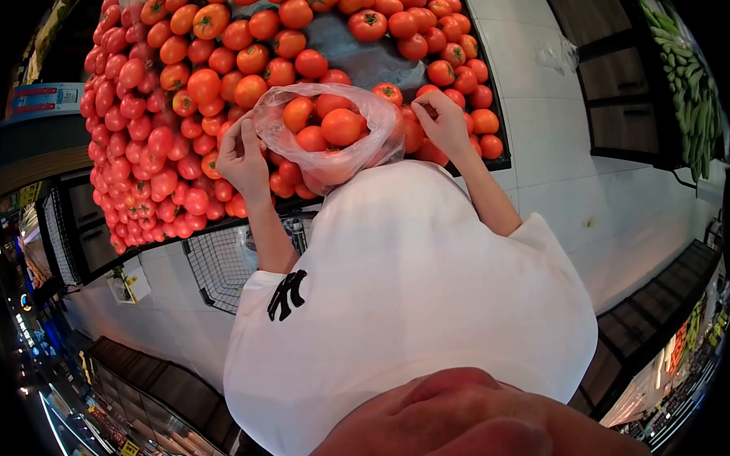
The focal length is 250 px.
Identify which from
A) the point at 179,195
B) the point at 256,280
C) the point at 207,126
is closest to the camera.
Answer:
the point at 256,280

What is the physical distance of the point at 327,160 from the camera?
347mm

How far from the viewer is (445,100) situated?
0.35 meters

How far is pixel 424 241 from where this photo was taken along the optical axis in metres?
0.27

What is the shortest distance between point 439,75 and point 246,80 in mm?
378

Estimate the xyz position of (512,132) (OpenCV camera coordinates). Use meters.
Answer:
(0.980, -0.626, 1.351)

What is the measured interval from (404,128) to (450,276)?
0.31 m

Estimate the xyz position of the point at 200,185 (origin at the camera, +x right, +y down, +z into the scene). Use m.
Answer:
(-0.423, -0.109, 0.535)

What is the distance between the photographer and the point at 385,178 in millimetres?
390

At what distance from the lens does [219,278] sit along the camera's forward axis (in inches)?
45.81

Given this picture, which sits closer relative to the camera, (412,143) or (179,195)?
(412,143)

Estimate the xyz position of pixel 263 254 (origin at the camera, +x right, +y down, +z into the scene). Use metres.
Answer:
(-0.166, 0.044, 0.383)

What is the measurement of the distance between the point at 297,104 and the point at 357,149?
0.16m

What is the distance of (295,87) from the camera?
37.6 centimetres

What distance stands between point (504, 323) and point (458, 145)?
0.971 feet

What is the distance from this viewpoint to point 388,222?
301 millimetres

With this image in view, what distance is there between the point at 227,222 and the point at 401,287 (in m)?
0.60

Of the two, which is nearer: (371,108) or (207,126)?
(371,108)

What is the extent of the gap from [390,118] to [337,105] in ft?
0.35

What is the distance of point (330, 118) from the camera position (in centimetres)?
37.9

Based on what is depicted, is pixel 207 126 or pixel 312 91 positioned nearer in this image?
pixel 312 91

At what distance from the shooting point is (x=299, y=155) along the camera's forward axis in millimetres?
346

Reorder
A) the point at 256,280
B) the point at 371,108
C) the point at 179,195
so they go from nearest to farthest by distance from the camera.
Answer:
the point at 371,108 → the point at 256,280 → the point at 179,195
